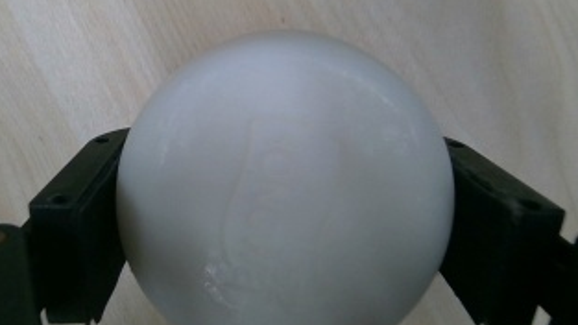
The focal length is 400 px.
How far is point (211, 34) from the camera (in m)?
0.136
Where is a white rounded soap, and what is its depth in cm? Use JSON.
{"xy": [285, 176], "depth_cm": 6.6}
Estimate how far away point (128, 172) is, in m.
0.073
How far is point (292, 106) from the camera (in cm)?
6.6
